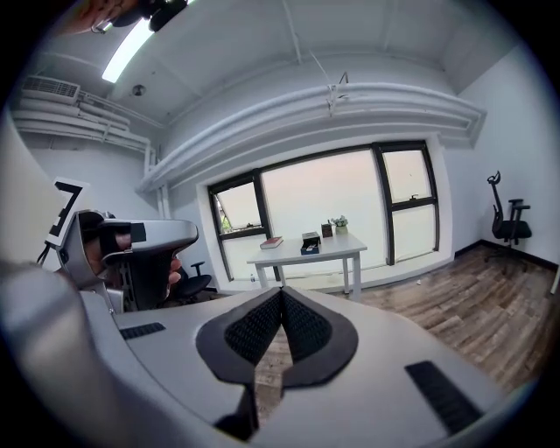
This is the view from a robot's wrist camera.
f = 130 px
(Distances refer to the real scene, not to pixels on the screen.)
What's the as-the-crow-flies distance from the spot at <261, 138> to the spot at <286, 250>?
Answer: About 4.5ft
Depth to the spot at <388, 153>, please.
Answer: About 4.5ft
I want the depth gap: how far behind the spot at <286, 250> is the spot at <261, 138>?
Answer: About 1.2ft
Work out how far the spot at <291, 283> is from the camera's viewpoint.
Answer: About 5.8ft
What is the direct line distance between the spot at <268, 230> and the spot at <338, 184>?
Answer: About 3.7ft
